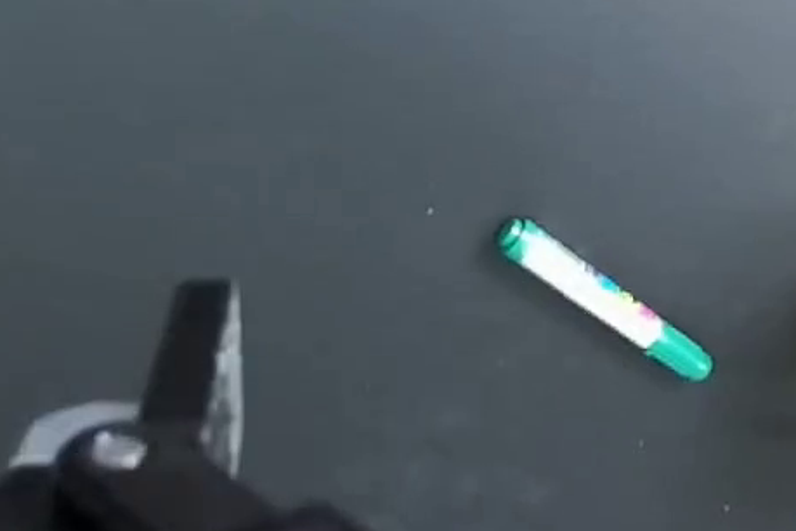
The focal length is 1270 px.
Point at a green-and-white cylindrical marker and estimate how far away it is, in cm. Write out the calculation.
Location: (529, 247)
Opposite edges: (504, 227), (706, 377)
Span in pixels = √((706 − 504)² + (377 − 227)²) = 252 px
Actual span ≈ 12.4 cm
Depth = focal length × actual span ÷ span in pixels = 1270 × 12.4 ÷ 252 = 62.5 cm
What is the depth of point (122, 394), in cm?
63.2
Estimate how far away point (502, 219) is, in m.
0.60
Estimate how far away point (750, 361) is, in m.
0.62
